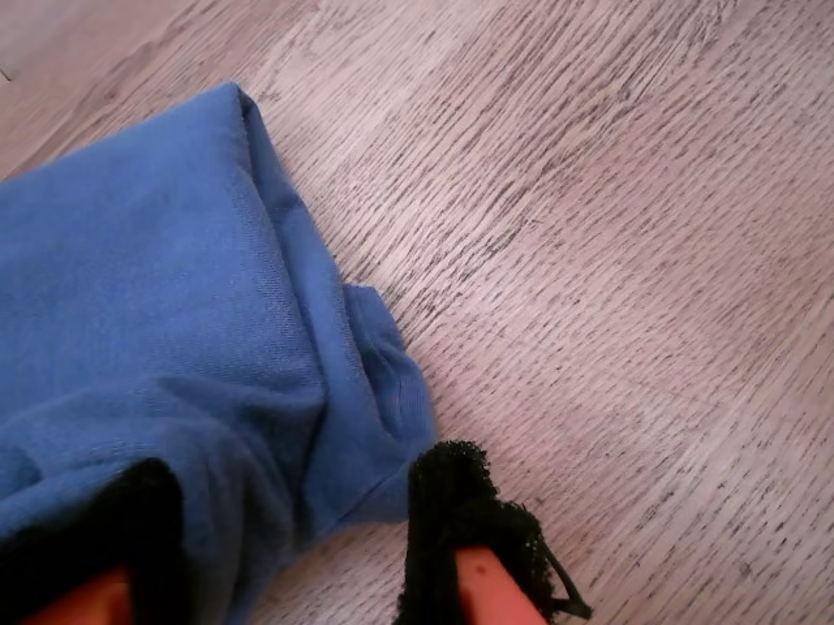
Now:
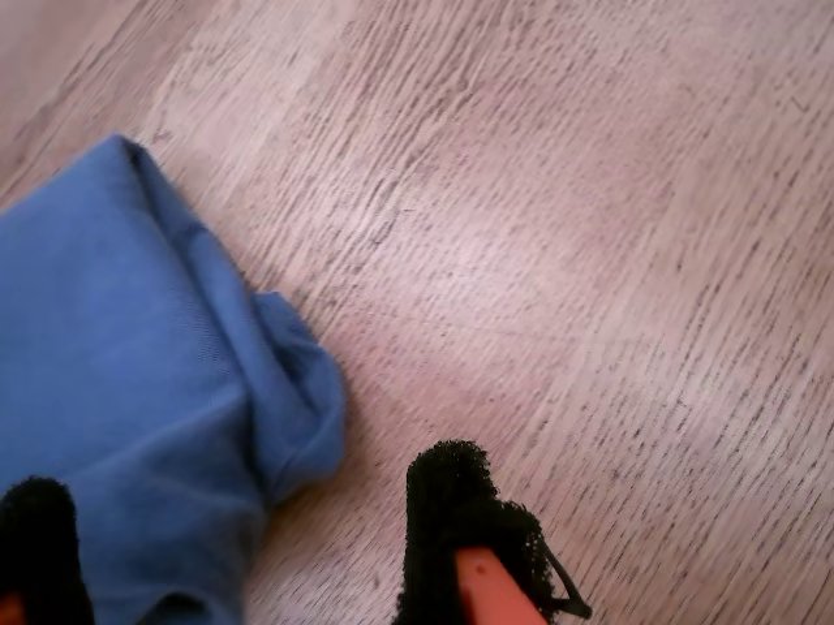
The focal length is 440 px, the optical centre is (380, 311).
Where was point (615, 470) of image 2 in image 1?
[748, 565]
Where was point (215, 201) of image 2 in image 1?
[316, 174]
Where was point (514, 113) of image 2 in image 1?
[680, 136]
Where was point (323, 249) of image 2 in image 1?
[429, 247]
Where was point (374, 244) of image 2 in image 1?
[490, 251]
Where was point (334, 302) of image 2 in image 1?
[432, 308]
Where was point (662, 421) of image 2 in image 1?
[812, 517]
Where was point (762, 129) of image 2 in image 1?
out of view
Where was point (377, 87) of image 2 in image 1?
[520, 81]
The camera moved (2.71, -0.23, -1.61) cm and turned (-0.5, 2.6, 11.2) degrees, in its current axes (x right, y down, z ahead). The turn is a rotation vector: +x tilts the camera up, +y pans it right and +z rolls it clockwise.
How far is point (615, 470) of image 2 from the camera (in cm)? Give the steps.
Match in image 1: (748, 565)
Lens distortion: small
Corrected for the turn = (748, 565) rotated by (0.5, -2.6, -11.2) degrees = (753, 479)
Shift in x = 753 - 615 = 138 px
Pixels from centre = 753 - 380 = 373 px
Depth = (focal length * move right - pixels from centre * move ahead) / shift = (440 * 2.71 - 373 * (-1.61)) / 138 = (1192.4 - (-600.53)) / 138 = 1792.93 / 138 = 13.0 cm
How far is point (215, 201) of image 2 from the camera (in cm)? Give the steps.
Match in image 1: (316, 174)
Lens distortion: small
Corrected for the turn = (316, 174) rotated by (0.5, -2.6, -11.2) degrees = (269, 186)
Shift in x = 269 - 215 = 54 px
Pixels from centre = 269 - 380 = -111 px
Depth = (focal length * move right - pixels from centre * move ahead) / shift = (440 * 2.71 - (-111) * (-1.61)) / 54 = (1192.4 - 178.71) / 54 = 1013.69 / 54 = 18.8 cm
